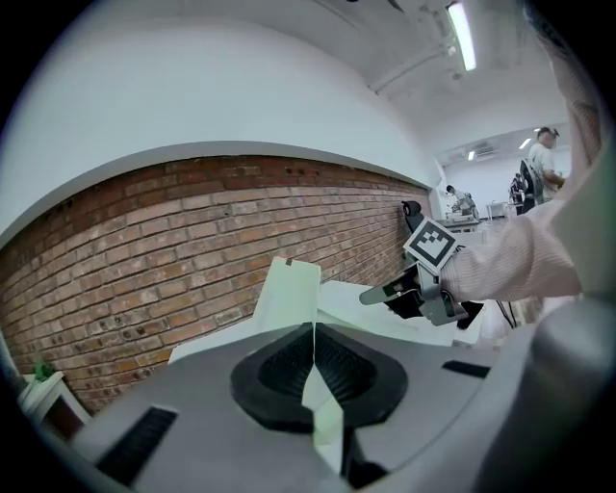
What depth would a depth sensor at the camera report for the surface at column 245, row 299?
approx. 548 mm
How much further from the camera does the surface at column 398, row 131 appear to be than the surface at column 415, row 293?
approx. 1290 mm
So how far away from us is the surface at column 209, row 261 in this picture?
approx. 485 mm
Relative to the camera, is the surface at column 185, row 205 farther off than the surface at column 362, row 125? Write 1 for yes and 0 for no.
0
Please estimate how far the surface at column 398, row 131 lies from the surface at column 192, row 257.
approx. 2571 mm
How far from the camera would you say the surface at column 192, row 257 is?
approx. 449 mm
